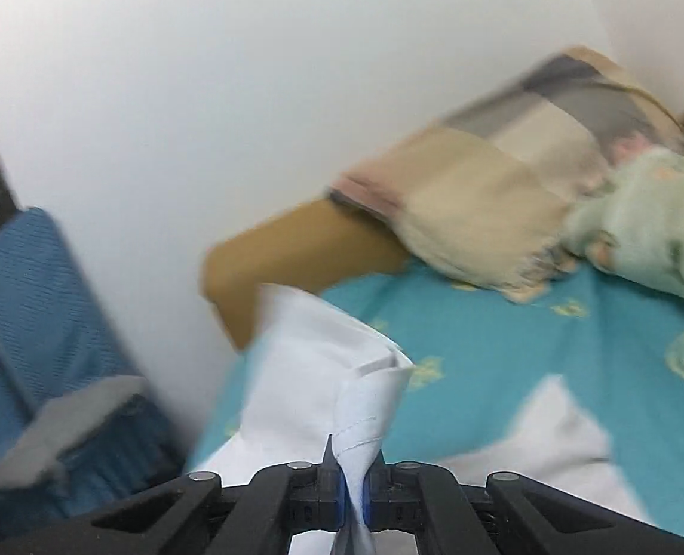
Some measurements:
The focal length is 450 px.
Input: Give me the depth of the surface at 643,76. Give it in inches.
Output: 31.9in
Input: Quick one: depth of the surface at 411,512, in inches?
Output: 3.5in
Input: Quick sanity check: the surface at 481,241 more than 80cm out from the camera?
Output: no
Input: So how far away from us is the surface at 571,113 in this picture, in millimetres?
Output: 653mm
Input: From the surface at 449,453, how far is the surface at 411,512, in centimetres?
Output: 27.2cm
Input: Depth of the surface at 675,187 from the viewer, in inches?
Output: 13.9in
